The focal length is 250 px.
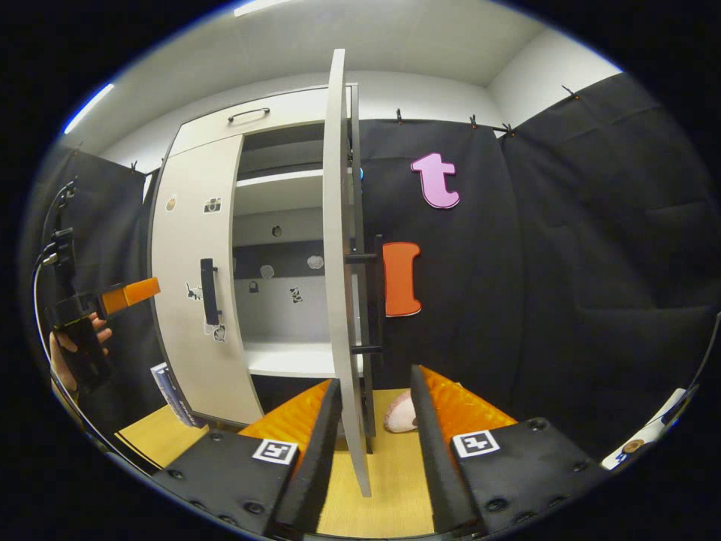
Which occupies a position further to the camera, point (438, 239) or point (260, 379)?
point (438, 239)

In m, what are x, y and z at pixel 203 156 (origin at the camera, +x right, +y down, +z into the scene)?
(-0.265, -0.218, 0.296)

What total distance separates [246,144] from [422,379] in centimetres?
46.9

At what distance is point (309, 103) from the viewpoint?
0.313 m

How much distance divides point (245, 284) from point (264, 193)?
251 mm

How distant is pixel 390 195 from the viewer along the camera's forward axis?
638mm

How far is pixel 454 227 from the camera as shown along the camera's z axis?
61.7 centimetres

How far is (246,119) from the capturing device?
0.309m

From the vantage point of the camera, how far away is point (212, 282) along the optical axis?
272mm

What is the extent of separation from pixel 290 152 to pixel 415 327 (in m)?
0.571

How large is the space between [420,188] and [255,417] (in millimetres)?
720

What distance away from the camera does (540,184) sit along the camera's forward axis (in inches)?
19.30

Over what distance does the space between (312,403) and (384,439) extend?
396mm

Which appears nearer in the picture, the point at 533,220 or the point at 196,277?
the point at 196,277

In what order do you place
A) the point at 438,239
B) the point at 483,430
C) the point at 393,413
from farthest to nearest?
1. the point at 438,239
2. the point at 393,413
3. the point at 483,430

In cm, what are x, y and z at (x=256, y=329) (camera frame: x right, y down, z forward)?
(-24.1, 15.2, 50.1)

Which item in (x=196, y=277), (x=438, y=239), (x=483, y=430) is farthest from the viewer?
(x=438, y=239)

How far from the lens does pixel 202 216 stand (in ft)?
0.955

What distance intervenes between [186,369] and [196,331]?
3.70 inches

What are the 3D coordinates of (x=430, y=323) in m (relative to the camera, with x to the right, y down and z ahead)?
(0.191, 0.164, 0.619)

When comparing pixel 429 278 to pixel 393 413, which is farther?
pixel 429 278

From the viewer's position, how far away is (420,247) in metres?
0.628

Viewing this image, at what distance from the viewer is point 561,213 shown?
1.447 feet
